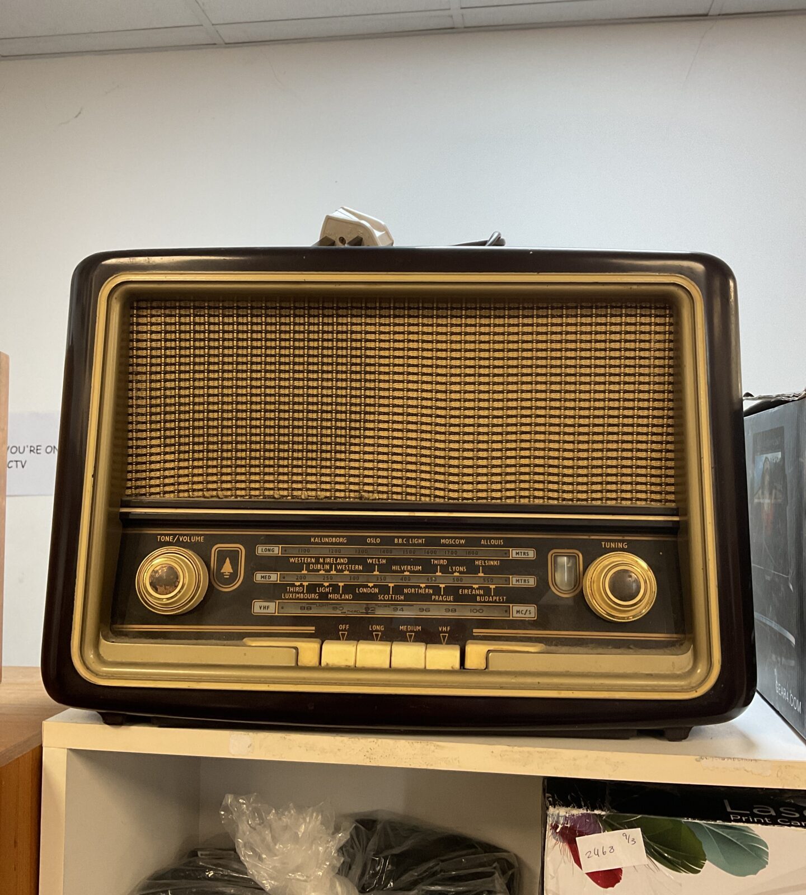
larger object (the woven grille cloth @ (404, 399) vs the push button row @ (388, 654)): The woven grille cloth
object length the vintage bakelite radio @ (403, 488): 49.3 cm
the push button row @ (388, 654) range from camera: 71.9 cm
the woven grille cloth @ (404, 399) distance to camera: 76.1 cm
